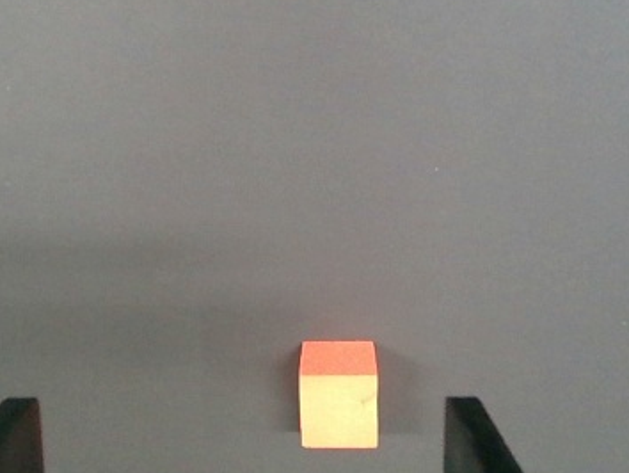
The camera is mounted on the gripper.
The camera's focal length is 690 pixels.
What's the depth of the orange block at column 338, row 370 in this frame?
Approx. 54.2cm.
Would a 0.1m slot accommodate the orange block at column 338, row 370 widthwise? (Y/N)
Y.
